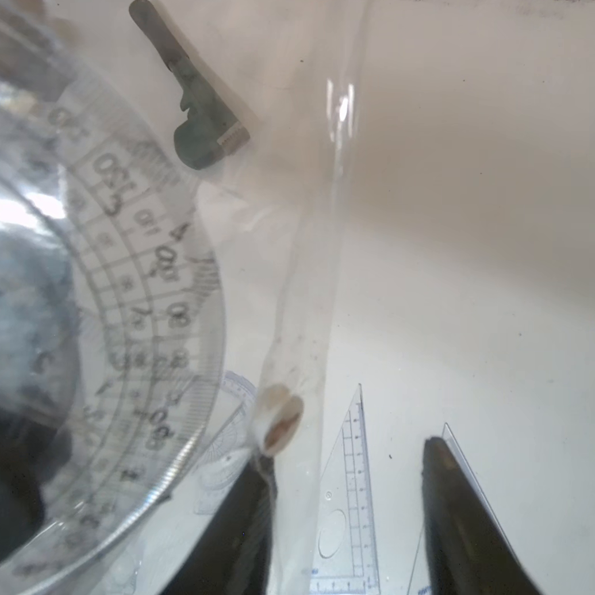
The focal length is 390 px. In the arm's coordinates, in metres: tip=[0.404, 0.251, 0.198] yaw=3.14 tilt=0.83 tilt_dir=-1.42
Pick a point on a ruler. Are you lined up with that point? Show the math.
Ruler: at (345, 558)
Where the gripper would land, going straight down: (389, 427)
Error right in the image ~ -0.031 m
Error up in the image ~ -0.073 m
Image right, in the arm's axes = (cos(yaw), sin(yaw)) = (cos(3.14), sin(3.14)) = (-1.000, 0.002)
Image up, in the arm's axes = (-sin(yaw), cos(yaw)) = (-0.002, -1.000)
Move = error right * image right + error up * image up = -0.031 * (-1.000, 0.002) + (-0.073) * (-0.002, -1.000) = (0.031, 0.073) m
Goal = tip + move = (0.404, 0.251) + (0.031, 0.073) = (0.435, 0.324) m
Length of the move = sqrt(0.031**2 + 0.073**2) = 0.079 m
Lined up (within 0.02 m)? 0.079 >= 0.02, so no
